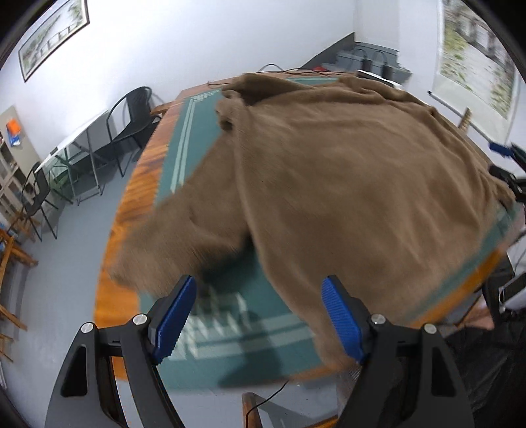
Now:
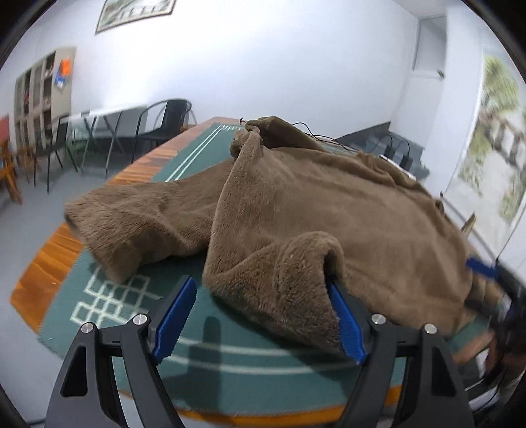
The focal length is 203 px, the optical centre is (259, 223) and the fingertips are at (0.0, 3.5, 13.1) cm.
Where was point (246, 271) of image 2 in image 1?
[295, 248]
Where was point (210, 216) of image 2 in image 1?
[238, 206]
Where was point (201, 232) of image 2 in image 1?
[239, 226]
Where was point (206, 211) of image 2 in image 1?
[231, 203]
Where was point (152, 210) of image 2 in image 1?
[188, 228]
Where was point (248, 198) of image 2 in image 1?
[266, 174]
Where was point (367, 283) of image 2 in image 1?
[398, 220]
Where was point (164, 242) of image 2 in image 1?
[217, 256]
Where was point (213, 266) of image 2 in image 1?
[268, 257]
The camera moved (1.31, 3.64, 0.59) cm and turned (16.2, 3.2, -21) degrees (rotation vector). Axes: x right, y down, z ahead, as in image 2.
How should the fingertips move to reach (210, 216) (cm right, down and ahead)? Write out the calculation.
Same point in image 1: (238, 206)
Lens distortion: small
Corrected for the turn = (238, 206) rotated by (-16.2, -3.2, 21) degrees = (223, 254)
Shift in y = 254 − 216 = 38 px
Pixels from centre = 254 − 223 = 31 px
Depth = (focal length × move down − pixels from centre × move ahead) ÷ shift = (203 × 3.64 − 31 × 0.59) ÷ 38 = (738.92 − 18.29) ÷ 38 = 720.63 ÷ 38 = 19.0 cm
Right of the camera = (x − centre x) × depth ÷ focal length = (210 − 259) × 19.0 ÷ 203 = -4.6 cm
Down from the camera = (y − centre y) × depth ÷ focal length = (216 − 223) × 19.0 ÷ 203 = -0.7 cm
From the fingertips = (right, down, depth) − fingertips = (-4.6, -0.7, 19.0) − (0.0, 3.5, 13.1) = (-4.6, -4.2, 5.9) cm
Between the fingers? no
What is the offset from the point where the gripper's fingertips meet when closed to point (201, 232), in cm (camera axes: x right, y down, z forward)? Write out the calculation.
Same point in image 1: (239, 226)
Lens distortion: small
Corrected for the turn = (239, 226) rotated by (-16.2, -3.2, 21) degrees = (216, 274)
Shift in y = 274 − 232 = 42 px
Pixels from centre = 274 − 223 = 51 px
Depth = (focal length × move down − pixels from centre × move ahead) ÷ shift = (203 × 3.64 − 51 × 0.59) ÷ 42 = (738.92 − 30.09) ÷ 42 = 708.83 ÷ 42 = 16.9 cm
Right of the camera ≈ -5.0 cm
Down from the camera ≈ 0.8 cm
From the fingertips = (right, down, depth) − fingertips = (-5.0, 0.8, 16.9) − (0.0, 3.5, 13.1) = (-5.0, -2.7, 3.8) cm
Between the fingers? no
